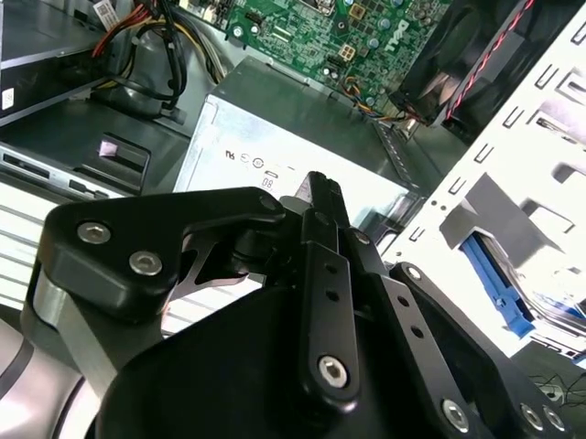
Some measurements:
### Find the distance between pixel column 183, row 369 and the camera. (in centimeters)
About 6.1 cm.

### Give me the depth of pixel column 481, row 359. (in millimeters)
It's roughly 88 mm from the lens.

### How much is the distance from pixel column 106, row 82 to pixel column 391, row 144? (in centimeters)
I get 26.1 cm.

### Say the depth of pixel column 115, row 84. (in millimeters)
Estimated at 333 mm.

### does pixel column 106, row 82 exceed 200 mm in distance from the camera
yes

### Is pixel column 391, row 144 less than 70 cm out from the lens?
yes

